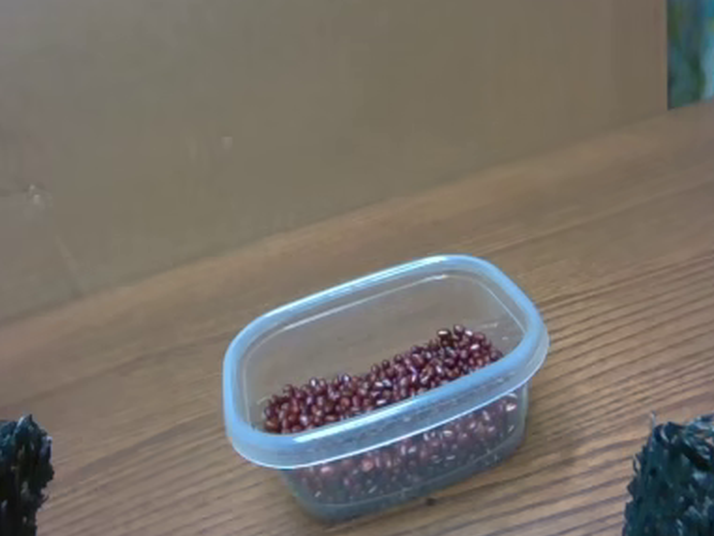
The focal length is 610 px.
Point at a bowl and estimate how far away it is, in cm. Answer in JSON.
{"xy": [358, 465], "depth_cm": 28.0}
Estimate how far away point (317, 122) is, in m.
0.609
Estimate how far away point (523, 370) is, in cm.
27.2
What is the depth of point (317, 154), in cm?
62.1
